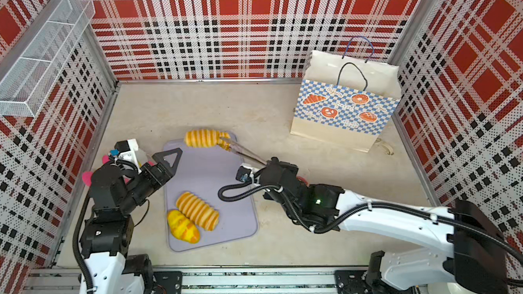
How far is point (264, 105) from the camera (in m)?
1.165
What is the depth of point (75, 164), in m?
0.994
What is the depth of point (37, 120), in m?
0.810
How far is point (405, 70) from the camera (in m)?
1.133
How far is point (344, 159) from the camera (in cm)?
98.2
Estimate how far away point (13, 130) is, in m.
0.729
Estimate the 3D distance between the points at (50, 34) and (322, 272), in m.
1.041
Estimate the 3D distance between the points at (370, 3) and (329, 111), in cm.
42.0
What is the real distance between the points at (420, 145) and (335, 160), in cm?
33.3
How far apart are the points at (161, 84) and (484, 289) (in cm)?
114.9
